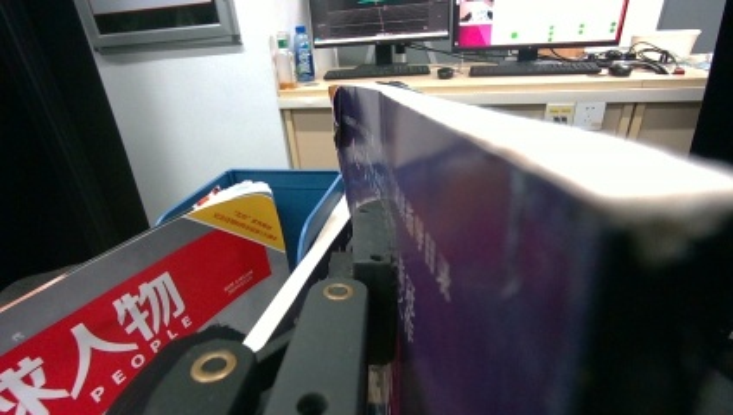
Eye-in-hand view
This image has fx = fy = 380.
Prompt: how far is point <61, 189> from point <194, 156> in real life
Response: 47 cm.

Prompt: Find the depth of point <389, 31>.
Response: 157 cm.

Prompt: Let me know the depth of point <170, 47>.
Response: 138 cm.

